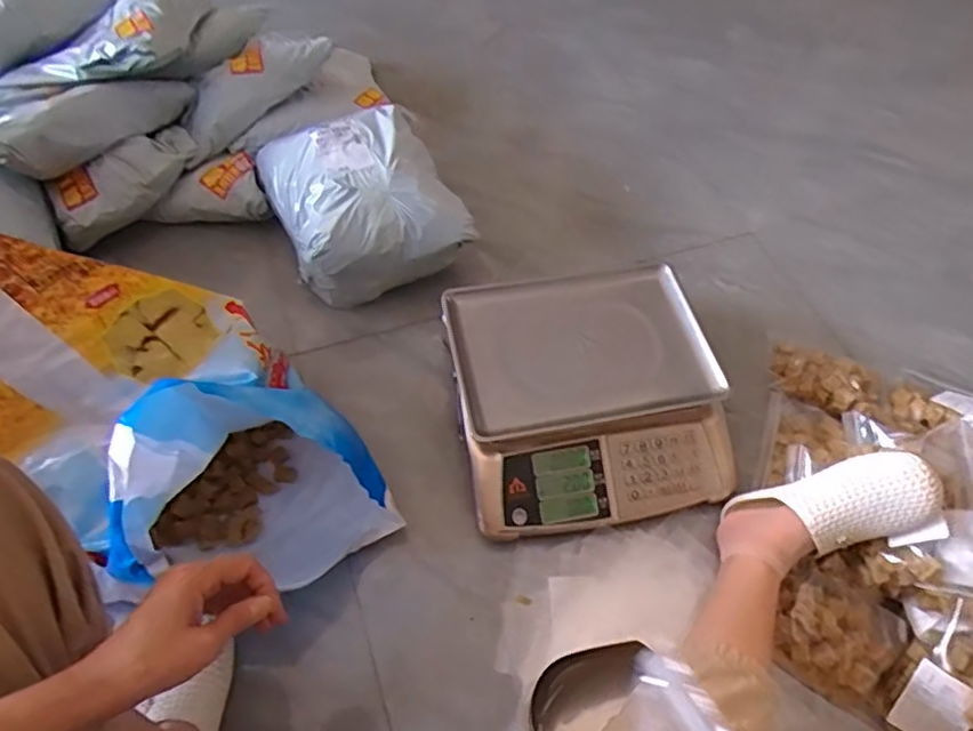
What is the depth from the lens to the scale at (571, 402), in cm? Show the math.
Edge pixels: (460, 424), (728, 381)
Physical size across the line of sight ≈ 35.7 cm
Size in pixels = √((728 − 460)² + (424 − 381)²) = 271 px
Focal length ≈ 670 px
Depth = focal length × physical size ÷ size in pixels = 670 × 35.7 ÷ 271 = 88.3 cm
